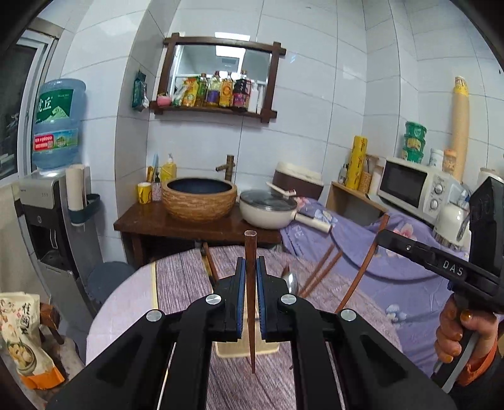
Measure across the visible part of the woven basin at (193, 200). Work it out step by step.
Actual size ≈ 34.8 cm
Opposite edges: (161, 198), (235, 201)
Apparent size = √((235 − 161)² + (201 − 198)²) = 74 px
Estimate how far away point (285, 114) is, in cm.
111.3
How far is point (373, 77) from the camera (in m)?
0.977
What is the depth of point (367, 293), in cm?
65.3
